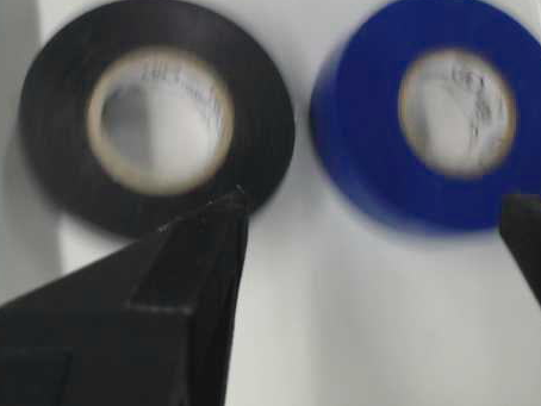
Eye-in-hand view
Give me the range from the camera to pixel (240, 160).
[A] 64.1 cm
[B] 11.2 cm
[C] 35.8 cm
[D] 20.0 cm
[D]
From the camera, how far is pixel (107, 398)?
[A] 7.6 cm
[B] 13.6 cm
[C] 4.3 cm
[A]
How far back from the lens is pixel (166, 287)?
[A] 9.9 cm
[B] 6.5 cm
[A]
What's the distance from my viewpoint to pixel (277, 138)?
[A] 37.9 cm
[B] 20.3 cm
[B]
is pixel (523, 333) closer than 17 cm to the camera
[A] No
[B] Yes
[A]
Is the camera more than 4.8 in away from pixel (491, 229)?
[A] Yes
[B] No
[A]
